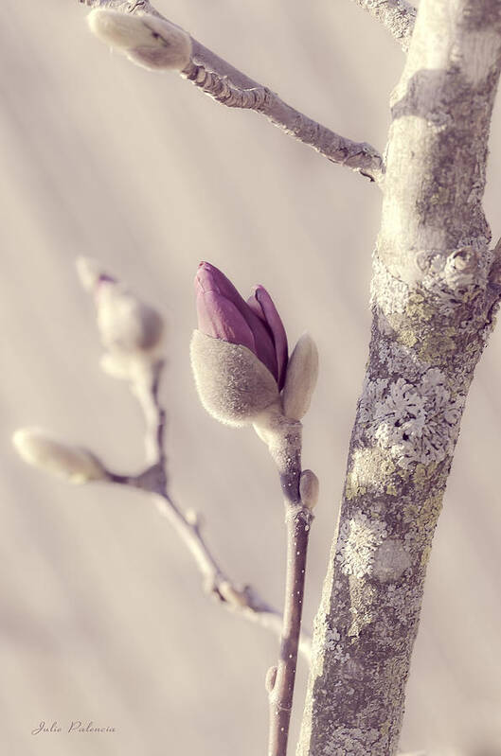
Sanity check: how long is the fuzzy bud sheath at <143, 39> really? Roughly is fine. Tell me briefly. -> I make the fuzzy bud sheath at <143, 39> about 1 in.
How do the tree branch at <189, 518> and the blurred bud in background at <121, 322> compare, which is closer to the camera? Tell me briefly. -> The blurred bud in background is nearer the lens.
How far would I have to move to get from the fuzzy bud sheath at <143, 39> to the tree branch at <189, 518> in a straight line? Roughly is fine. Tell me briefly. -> It comes to 5 in.
